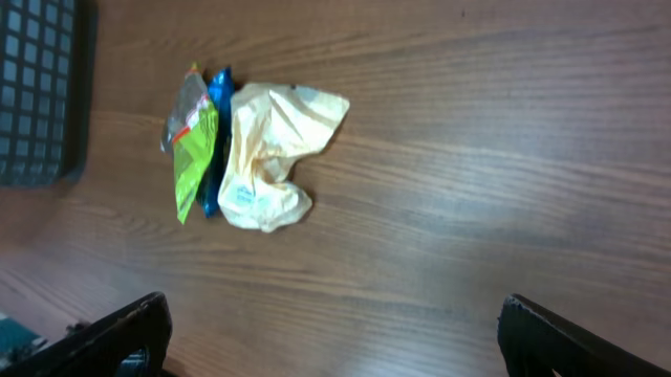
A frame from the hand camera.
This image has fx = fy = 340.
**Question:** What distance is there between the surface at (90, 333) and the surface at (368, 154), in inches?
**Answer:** Just about 13.1in.

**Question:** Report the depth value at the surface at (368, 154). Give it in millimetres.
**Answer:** Approximately 382mm.

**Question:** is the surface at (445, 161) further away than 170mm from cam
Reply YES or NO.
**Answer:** YES.

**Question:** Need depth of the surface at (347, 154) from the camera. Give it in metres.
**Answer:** It's about 0.393m away.

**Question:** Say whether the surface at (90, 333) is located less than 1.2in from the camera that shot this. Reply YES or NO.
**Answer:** NO.

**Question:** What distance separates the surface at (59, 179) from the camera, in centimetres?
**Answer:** The depth is 62.7cm.

